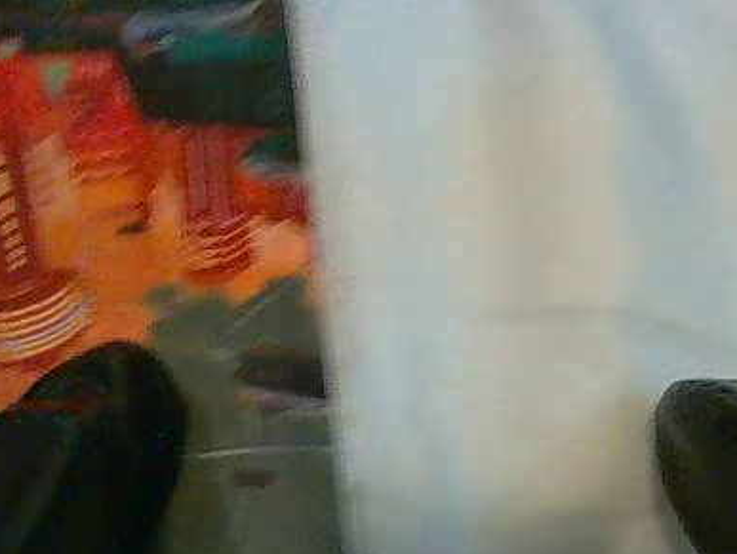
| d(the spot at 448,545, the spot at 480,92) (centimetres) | 8.0 |
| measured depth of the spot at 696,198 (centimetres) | 12.6 |
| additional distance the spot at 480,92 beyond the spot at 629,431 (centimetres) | 3.3 |
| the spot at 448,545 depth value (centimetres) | 9.9 |
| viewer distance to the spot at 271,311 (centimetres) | 11.3 |
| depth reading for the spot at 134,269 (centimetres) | 11.6 |
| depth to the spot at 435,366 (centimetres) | 11.0 |
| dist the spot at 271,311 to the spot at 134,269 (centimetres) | 2.2 |
